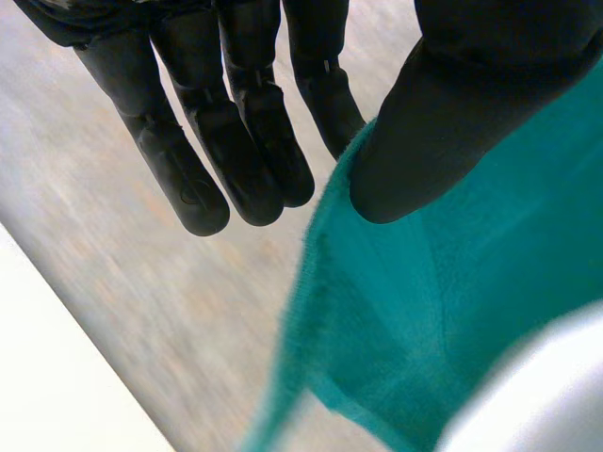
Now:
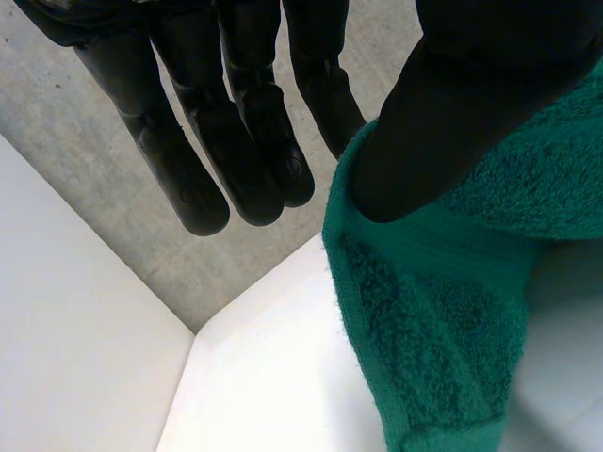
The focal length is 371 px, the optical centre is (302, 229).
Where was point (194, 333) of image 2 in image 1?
out of view
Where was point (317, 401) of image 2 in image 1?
out of view
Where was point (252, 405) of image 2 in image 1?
out of view
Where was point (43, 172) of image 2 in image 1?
[147, 409]
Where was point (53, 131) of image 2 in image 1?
[161, 364]
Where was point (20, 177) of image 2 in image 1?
[125, 423]
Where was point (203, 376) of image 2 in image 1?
out of view
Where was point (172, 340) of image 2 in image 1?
out of view
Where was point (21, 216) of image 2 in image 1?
out of view
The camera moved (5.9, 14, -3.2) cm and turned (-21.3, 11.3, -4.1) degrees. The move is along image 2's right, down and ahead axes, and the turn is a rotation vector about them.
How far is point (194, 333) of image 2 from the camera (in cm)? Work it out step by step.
Same point in image 1: out of view, so can't triangulate
Depth by eye ~ 70.4 cm
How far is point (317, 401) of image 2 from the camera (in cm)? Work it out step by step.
Same point in image 1: out of view, so can't triangulate
Depth by eye ~ 31.1 cm
